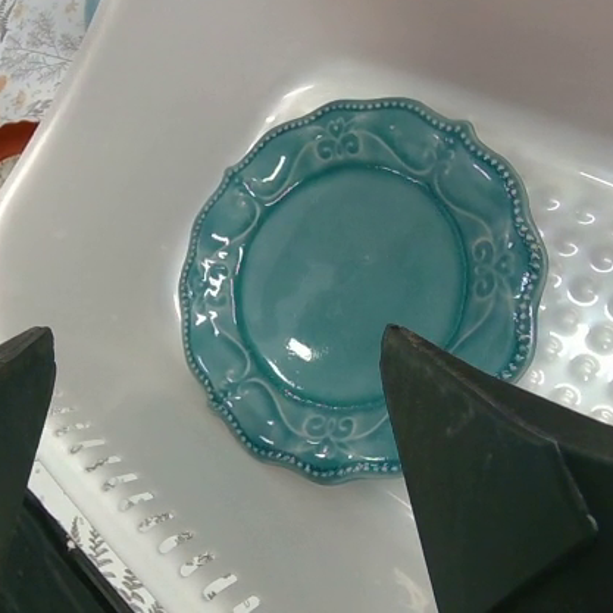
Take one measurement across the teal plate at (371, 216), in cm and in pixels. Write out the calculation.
True span ~ 19.8 cm
Opposite edges: (210, 399), (508, 164)
Apparent span = sqrt((508 - 210)**2 + (399 - 164)**2) = 380 px
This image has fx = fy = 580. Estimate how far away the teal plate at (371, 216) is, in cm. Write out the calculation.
Distance = focal length * true span / apparent span = 580 * 19.8 / 380 = 30.2 cm
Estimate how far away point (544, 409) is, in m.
0.091
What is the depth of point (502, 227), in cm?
26.3
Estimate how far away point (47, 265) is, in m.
0.324
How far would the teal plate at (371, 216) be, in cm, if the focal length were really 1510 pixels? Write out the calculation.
Distance = focal length * true span / apparent span = 1510 * 19.8 / 380 = 78.7 cm
